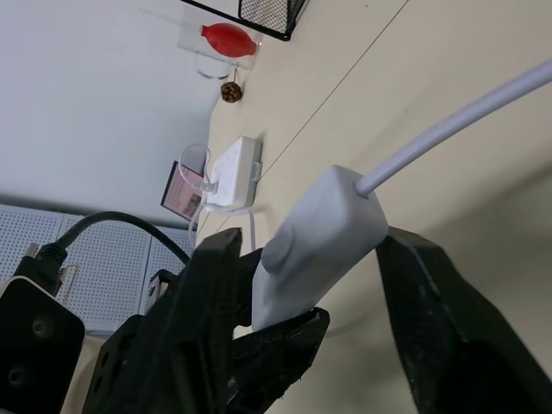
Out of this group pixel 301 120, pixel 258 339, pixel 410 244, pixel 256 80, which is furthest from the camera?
pixel 256 80

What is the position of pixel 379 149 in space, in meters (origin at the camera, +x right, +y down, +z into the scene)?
(0.065, -0.034, 0.203)

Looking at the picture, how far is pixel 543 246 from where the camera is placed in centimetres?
11.2

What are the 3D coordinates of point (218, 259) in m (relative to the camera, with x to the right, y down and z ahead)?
(-0.012, 0.012, 0.075)

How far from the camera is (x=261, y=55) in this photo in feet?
1.649

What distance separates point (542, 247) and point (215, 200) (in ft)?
1.321

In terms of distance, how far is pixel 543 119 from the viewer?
116mm

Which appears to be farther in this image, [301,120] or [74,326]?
[301,120]

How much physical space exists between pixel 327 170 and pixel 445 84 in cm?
11.3

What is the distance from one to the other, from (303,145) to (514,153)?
0.655 ft

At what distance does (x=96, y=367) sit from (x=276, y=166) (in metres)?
0.264

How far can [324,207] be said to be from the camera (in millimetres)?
85

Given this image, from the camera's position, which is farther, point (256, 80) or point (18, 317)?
point (256, 80)

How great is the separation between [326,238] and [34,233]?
1106 millimetres

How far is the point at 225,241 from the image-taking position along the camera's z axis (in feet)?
0.265

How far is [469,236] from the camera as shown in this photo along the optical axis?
5.34 inches

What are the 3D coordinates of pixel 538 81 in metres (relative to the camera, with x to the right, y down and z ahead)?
(0.052, -0.024, 0.066)

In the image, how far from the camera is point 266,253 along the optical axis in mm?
100

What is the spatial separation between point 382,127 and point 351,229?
144 millimetres

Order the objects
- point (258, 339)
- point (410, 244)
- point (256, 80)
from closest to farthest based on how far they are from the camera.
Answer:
point (410, 244) < point (258, 339) < point (256, 80)

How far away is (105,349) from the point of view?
0.140 m

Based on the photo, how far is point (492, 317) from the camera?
0.063m

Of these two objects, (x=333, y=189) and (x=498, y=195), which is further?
(x=498, y=195)
